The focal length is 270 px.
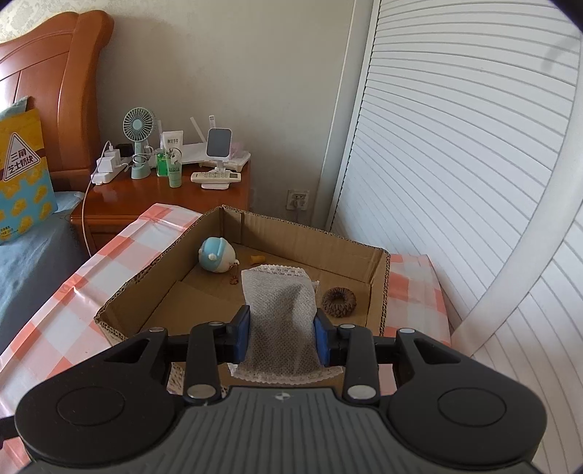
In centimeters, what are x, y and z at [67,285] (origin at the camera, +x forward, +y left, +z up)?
(31.8, 32.8, -5.4)

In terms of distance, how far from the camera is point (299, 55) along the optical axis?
28.54 inches

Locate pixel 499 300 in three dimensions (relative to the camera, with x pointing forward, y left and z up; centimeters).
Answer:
(25.7, -27.1, -6.3)

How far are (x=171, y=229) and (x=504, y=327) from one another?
53.2 centimetres

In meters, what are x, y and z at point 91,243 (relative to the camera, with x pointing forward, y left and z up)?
(0.591, 0.506, 0.018)

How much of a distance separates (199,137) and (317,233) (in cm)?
70.4

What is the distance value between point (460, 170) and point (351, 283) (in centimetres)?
27.6

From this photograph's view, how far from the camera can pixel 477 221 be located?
0.345 metres

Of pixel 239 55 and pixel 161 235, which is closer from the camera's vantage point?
pixel 161 235

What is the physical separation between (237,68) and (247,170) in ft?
1.161

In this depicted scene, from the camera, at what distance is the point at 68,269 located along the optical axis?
1.850 ft

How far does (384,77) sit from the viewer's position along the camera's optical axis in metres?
0.608

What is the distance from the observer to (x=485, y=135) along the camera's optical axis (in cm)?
30.7

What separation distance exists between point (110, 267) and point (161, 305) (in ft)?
0.442

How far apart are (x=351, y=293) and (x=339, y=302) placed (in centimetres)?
2.0

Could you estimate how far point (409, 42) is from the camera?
461mm

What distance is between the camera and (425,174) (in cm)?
48.2

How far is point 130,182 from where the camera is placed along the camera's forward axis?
69.3 cm

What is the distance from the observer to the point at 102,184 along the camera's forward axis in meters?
0.676

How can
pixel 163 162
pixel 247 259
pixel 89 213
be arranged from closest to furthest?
pixel 247 259 < pixel 89 213 < pixel 163 162

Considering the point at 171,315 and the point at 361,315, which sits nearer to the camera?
the point at 171,315

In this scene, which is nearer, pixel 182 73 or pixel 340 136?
pixel 182 73

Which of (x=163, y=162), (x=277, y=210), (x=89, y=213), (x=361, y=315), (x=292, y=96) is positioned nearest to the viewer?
(x=361, y=315)
